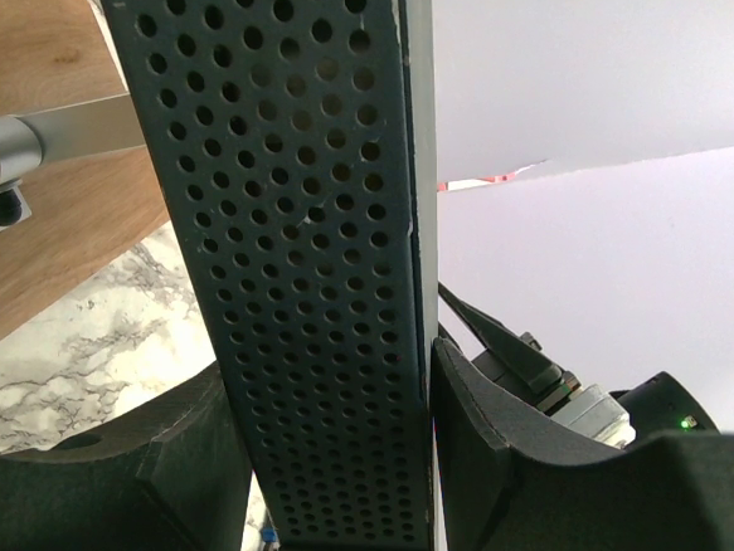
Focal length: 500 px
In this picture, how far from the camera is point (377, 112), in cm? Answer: It's roughly 7.6 centimetres from the lens.
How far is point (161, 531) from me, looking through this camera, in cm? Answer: Estimated at 7.4 centimetres.
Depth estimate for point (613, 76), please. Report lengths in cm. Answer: 65.7 centimetres from the camera.
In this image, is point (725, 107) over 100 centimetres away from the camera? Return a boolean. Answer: false
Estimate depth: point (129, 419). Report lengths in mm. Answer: Approximately 86 millimetres.
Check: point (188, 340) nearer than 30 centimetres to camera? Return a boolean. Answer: false
